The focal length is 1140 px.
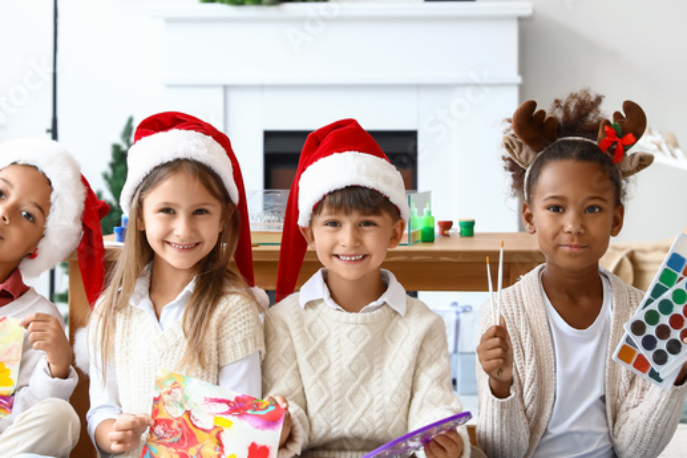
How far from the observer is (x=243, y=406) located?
188 cm

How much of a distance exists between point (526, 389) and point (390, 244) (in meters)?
0.36

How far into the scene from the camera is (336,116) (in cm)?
431

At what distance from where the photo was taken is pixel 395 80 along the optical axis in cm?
420

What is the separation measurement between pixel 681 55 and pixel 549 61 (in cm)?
49

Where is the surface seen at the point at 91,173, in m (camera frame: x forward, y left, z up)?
(4.43, 0.99, 0.22)

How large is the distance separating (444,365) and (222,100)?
7.78ft

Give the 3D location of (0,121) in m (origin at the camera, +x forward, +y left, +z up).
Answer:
(4.38, 1.34, 0.42)

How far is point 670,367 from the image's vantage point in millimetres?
2000

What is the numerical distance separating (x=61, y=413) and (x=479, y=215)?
8.06 ft

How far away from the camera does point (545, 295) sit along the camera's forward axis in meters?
2.14

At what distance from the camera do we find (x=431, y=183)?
14.1ft

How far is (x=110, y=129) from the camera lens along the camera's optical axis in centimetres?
439

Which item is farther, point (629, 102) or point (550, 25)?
point (550, 25)

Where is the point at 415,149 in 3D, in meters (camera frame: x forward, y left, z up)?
(4.30, -0.27, 0.30)

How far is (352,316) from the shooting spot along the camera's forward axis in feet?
6.77

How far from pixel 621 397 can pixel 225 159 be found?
84 cm

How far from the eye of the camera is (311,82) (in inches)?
166

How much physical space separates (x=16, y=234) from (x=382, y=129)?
2340 mm

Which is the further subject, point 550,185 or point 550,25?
point 550,25
